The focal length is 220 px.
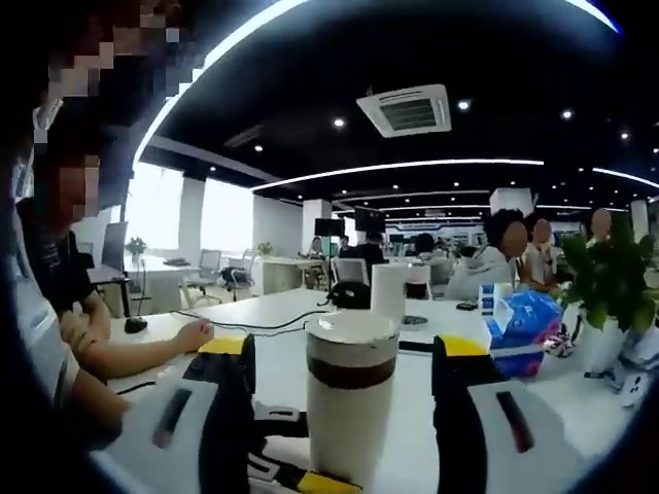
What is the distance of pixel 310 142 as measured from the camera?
3664mm

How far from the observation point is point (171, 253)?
3477mm

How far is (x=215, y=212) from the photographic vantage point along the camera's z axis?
4.597 metres

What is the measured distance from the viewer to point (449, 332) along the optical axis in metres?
0.589

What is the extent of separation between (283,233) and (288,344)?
5.751 m

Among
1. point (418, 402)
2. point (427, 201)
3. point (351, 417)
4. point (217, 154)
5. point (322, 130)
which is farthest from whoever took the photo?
point (427, 201)

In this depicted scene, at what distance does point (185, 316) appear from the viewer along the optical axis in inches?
24.40

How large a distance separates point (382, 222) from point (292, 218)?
11.820 feet

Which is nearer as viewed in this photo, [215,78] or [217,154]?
[215,78]

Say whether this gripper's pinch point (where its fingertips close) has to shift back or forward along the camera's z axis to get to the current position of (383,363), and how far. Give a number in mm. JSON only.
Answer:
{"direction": "back", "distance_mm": 22}

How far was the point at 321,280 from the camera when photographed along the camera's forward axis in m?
4.251

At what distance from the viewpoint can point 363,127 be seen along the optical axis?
3116mm

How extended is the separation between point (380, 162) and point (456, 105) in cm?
227.4

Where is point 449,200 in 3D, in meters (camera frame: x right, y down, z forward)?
(2.929, -1.136, 5.303)

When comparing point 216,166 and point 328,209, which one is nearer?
point 216,166

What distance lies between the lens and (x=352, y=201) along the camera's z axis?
5.839 meters

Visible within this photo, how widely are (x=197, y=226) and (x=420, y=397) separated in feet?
16.847

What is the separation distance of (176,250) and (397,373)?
4800 millimetres

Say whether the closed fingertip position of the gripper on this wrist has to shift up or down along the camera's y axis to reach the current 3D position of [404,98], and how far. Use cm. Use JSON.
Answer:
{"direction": "up", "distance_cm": 166.2}

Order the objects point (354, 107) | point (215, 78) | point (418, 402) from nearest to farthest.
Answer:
1. point (418, 402)
2. point (215, 78)
3. point (354, 107)

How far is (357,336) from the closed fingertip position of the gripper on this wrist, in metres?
0.018

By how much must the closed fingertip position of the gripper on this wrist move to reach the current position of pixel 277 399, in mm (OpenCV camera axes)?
(-121, 218, 164)

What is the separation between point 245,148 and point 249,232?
246.3cm

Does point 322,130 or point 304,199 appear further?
point 304,199

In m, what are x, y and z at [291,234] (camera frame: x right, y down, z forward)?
(-1.442, -0.234, 6.270)

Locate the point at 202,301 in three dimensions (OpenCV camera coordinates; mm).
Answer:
(-2018, 858, 2612)

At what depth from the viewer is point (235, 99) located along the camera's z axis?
89.31 inches
